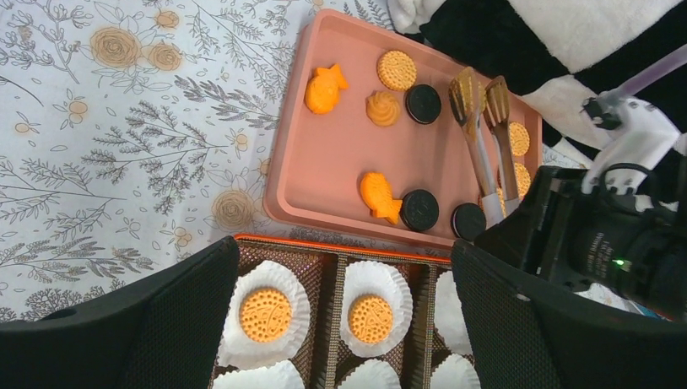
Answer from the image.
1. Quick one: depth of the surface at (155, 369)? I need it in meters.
0.086 meters
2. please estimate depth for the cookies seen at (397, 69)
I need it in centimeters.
41.9 centimeters
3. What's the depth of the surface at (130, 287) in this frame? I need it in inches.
3.6 inches
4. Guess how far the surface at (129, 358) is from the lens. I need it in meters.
0.076 meters
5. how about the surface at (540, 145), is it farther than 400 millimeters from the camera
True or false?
true
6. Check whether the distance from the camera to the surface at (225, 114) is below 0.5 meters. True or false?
true
